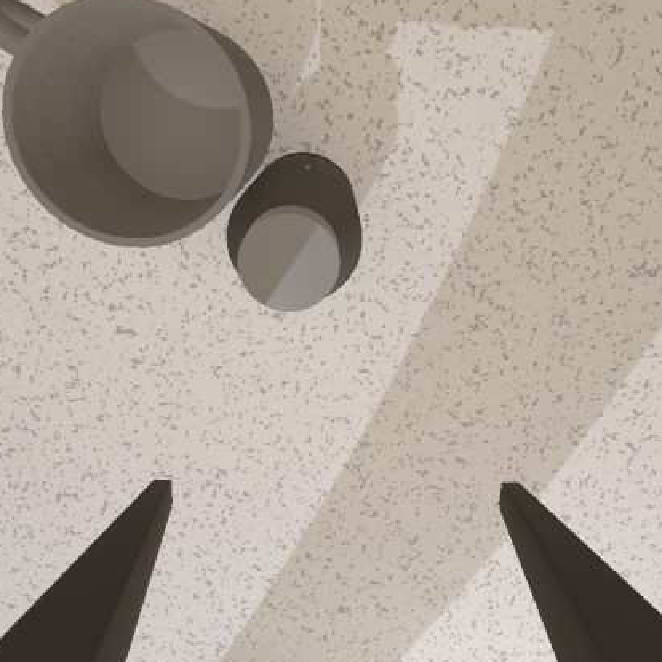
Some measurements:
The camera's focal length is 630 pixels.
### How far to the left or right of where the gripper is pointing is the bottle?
left 1.0 cm

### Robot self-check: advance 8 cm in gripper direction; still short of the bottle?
no

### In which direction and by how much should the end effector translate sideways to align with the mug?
left 8.5 cm

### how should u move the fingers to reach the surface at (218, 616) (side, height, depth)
left 6.0 cm, then down 18.7 cm, then forward 14.8 cm

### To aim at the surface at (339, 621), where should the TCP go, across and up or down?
right 0.7 cm, then down 19.0 cm

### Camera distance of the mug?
26.5 cm

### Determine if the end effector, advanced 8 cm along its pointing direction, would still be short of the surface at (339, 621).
yes

